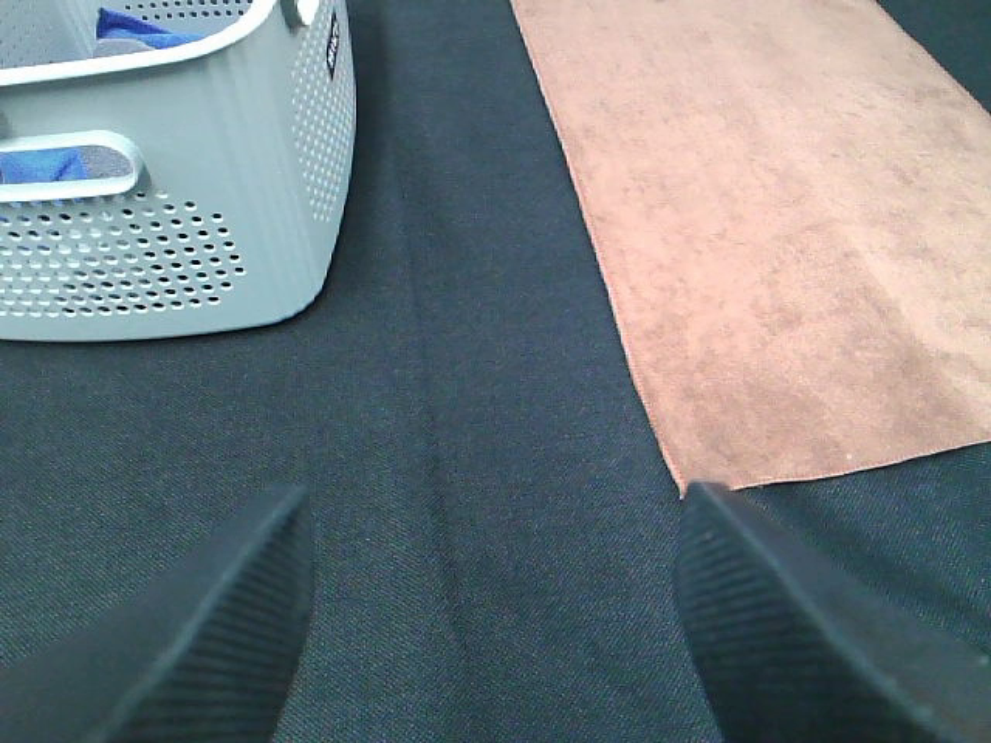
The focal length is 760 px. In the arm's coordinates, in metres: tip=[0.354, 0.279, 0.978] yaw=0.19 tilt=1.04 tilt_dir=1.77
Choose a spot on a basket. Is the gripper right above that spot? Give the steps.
Basket: pixel (205, 232)
Spot straight below the gripper: below the picture
Gap right in the picture ≈ -0.148 m
Gap up in the picture ≈ 0.241 m
Picture right, in the arm's axes = (cos(yaw), sin(yaw)) = (cos(0.19), sin(0.19)) = (0.982, 0.189)
Picture up, in the arm's axes = (-sin(yaw), cos(yaw)) = (-0.189, 0.982)
Move = gap right × picture right + gap up × picture up = -0.148 × (0.982, 0.189) + 0.241 × (-0.189, 0.982) = (-0.191, 0.209) m
Target = tip + move = (0.354, 0.279) + (-0.191, 0.209) = (0.163, 0.488) m
Distance to move = √((-0.191)² + 0.209²) = 0.283 m
Lined up (within 0.02 m)? 0.283 ≥ 0.02, so no
